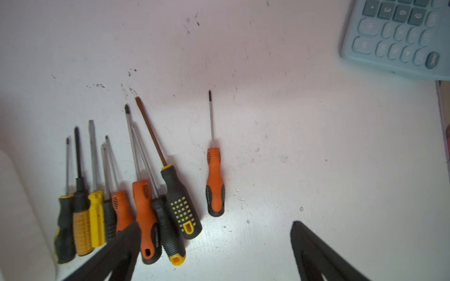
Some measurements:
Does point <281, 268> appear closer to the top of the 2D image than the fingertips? No.
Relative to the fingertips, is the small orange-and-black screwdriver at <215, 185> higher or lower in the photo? Higher.
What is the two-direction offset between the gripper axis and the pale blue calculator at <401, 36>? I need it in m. Right: 0.218m and up: 0.107m.
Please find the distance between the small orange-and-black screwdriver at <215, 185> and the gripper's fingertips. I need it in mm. Approx. 104mm.
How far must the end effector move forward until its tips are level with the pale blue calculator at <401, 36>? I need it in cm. Approx. 16.1cm.
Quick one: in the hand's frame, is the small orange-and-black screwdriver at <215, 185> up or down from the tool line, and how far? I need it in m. Down: 0.049m.
